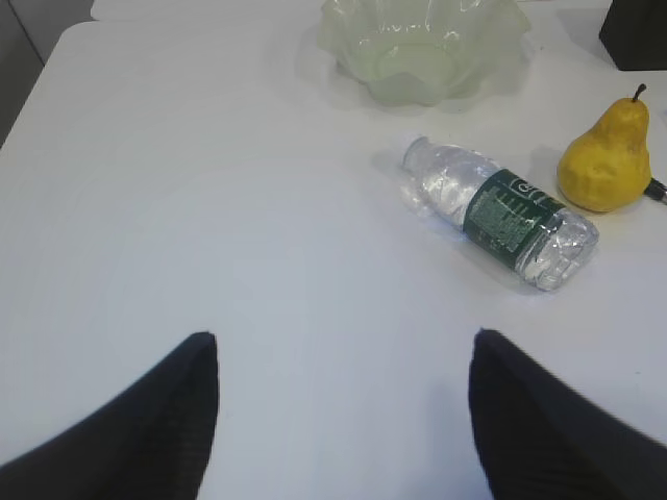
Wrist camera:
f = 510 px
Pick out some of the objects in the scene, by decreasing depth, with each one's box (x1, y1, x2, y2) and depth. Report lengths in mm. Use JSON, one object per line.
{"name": "pale green bowl", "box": [318, 0, 530, 105], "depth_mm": 586}
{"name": "black box", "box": [600, 0, 667, 71], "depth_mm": 525}
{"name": "yellow pear", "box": [558, 84, 651, 213], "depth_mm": 396}
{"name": "clear plastic water bottle", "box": [402, 136, 599, 291], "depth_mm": 361}

